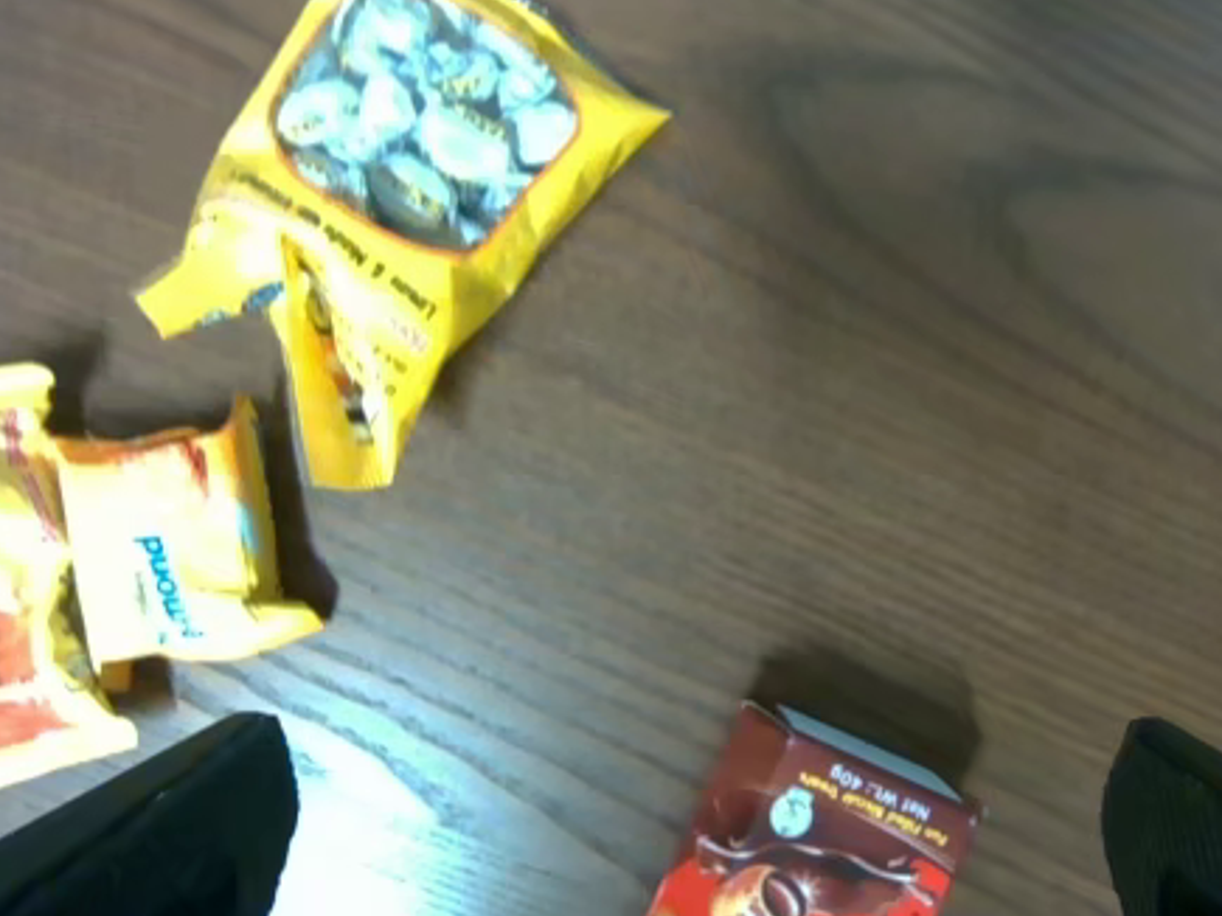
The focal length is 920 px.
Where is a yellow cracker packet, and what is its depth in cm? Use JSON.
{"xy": [434, 133], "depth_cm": 25.9}
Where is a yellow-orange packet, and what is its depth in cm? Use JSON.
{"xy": [164, 493], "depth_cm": 25.5}
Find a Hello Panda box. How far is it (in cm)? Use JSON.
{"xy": [827, 847], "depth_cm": 24.7}
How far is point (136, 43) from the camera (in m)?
0.287
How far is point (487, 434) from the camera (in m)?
0.288
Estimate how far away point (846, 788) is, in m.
0.249
